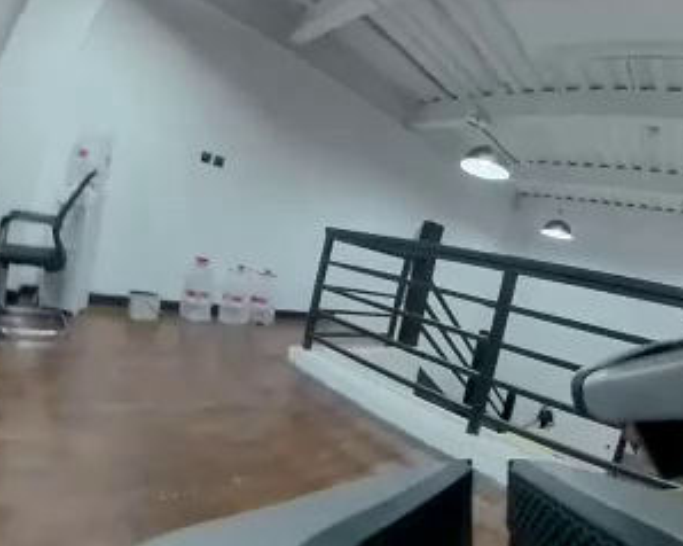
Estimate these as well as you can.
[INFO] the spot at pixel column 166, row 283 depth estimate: 314.7 cm
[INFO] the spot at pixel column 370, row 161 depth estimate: 409.8 cm
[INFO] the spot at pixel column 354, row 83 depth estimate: 367.3 cm
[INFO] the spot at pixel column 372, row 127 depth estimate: 398.8 cm
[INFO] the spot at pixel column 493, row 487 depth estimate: 116.0 cm
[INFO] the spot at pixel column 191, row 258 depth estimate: 324.1 cm
